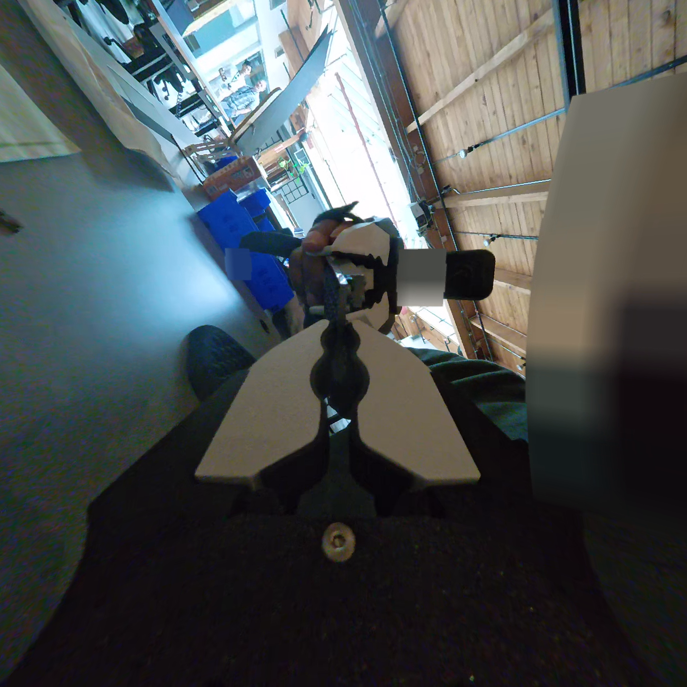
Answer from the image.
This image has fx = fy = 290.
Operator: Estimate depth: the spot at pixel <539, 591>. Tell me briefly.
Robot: Somewhere near 0.04m.
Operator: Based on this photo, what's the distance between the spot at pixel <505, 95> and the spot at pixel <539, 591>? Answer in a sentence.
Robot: My estimate is 4.24m.
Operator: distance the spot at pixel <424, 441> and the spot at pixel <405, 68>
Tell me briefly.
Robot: Close to 5.70m.
